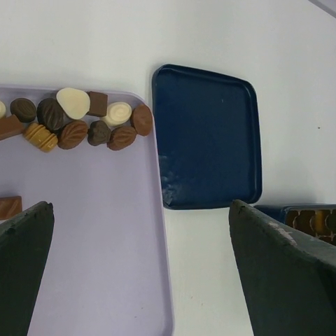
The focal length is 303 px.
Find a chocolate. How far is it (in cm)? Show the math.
Position in the image: (72, 133)
Edge pixels: (60, 147), (85, 122)
Size in pixels = √((85 − 60)² + (147 − 122)²) = 35 px
True size ≈ 3.7 cm
Distance from the camera = focal length × true size ÷ size in pixels = 303 × 3.7 ÷ 35 = 32.0 cm
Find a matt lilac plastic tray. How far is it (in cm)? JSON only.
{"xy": [122, 280], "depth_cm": 34.0}
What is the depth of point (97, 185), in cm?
33.3
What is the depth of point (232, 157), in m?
0.442
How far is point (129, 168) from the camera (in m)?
0.354
